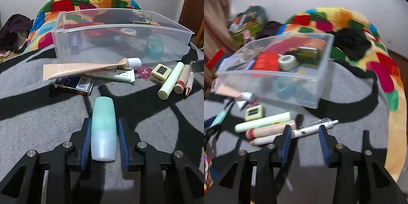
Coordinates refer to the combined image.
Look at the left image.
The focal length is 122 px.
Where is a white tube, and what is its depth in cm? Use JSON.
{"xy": [116, 75], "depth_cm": 17.1}
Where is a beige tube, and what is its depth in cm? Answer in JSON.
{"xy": [86, 68], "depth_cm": 15.3}
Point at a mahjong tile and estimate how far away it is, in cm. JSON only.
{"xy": [161, 71], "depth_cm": 17.1}
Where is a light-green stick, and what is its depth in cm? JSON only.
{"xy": [170, 80], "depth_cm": 15.7}
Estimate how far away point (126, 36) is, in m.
0.159
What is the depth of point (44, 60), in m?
0.200
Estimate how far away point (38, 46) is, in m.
0.369
